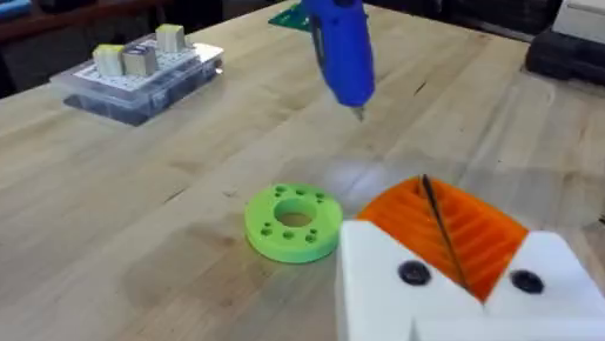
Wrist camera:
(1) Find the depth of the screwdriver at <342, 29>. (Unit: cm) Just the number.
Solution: 29.7
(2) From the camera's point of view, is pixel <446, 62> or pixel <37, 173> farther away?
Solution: pixel <446, 62>
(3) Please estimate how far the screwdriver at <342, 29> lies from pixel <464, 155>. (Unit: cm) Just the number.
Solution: 27.9
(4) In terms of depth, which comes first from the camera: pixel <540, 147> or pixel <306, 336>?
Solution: pixel <306, 336>
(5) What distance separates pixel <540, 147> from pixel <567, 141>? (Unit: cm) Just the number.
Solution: 4.6
